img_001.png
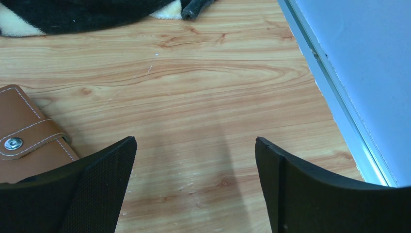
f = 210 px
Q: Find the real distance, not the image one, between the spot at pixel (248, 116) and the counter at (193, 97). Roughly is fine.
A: 6cm.
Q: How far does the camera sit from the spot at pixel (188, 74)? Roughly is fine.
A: 23cm.
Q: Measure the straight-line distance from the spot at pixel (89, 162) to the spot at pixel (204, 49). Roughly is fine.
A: 19cm.
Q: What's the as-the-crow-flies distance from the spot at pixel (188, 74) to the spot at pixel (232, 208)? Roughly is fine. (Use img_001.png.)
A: 14cm.
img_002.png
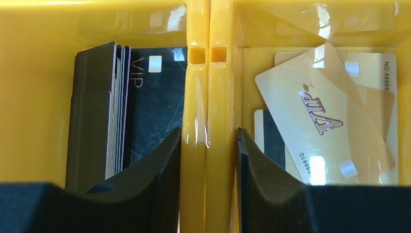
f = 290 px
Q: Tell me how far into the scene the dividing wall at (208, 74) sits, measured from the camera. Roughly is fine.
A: 12cm.
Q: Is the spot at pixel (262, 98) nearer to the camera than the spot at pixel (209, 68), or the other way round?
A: The spot at pixel (209, 68).
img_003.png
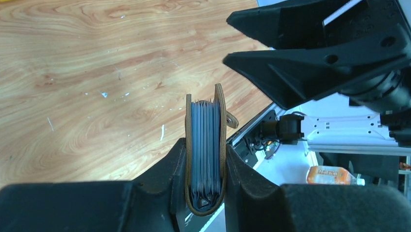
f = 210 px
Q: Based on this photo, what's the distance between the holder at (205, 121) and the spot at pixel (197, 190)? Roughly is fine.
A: 4cm.
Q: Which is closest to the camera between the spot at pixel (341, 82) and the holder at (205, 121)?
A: The holder at (205, 121).
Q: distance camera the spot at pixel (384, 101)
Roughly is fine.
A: 21cm.
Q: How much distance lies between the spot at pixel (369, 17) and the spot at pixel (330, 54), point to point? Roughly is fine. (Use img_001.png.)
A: 7cm.
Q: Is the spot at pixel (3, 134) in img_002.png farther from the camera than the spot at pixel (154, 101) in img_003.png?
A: No.
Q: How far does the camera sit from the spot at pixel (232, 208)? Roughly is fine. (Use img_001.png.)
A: 18cm.
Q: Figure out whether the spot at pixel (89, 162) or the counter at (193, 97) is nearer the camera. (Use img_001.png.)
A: The spot at pixel (89, 162).
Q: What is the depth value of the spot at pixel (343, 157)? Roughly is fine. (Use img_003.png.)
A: 232cm.
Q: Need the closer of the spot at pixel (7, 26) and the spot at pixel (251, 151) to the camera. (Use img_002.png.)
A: The spot at pixel (251, 151).
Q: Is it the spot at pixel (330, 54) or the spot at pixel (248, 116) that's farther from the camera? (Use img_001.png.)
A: The spot at pixel (330, 54).
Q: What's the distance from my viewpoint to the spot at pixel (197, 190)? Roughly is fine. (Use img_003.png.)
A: 11cm.
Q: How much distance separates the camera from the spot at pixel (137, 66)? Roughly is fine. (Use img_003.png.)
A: 42cm.
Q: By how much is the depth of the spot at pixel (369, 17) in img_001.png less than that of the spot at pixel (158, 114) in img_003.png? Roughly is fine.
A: 17cm.
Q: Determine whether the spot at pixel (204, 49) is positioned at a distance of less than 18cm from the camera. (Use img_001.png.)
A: No.
